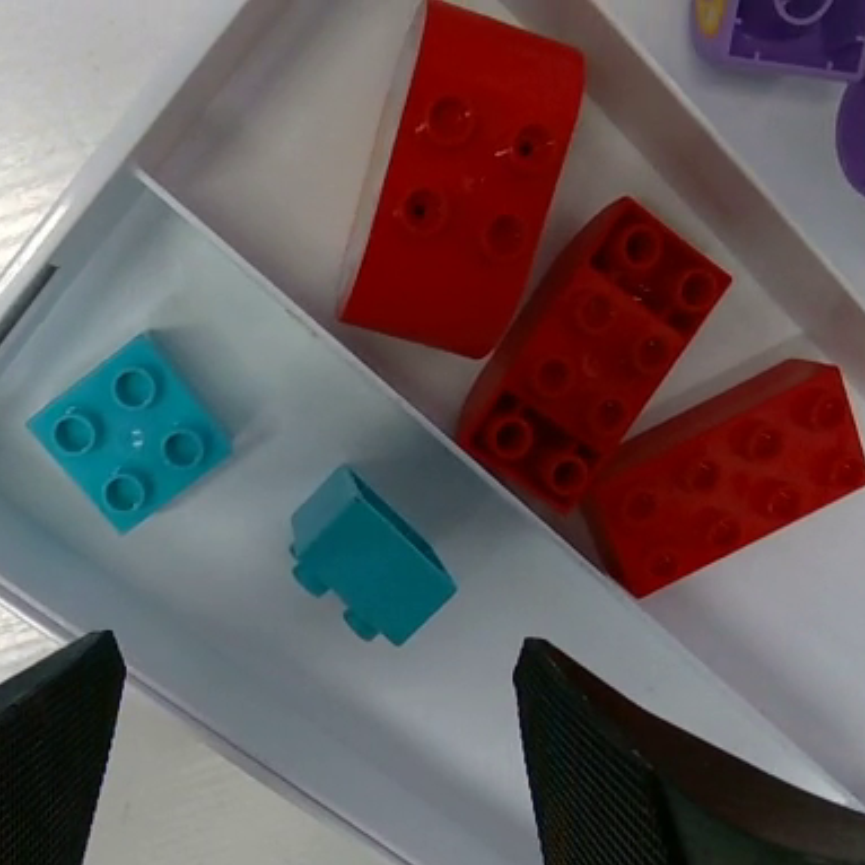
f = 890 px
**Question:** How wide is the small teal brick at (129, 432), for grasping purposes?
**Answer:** About 3.2cm, judging by the image.

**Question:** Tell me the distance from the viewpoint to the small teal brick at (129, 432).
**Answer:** 18.6cm or so.

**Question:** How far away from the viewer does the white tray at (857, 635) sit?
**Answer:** The camera is 24.0cm from the white tray at (857, 635).

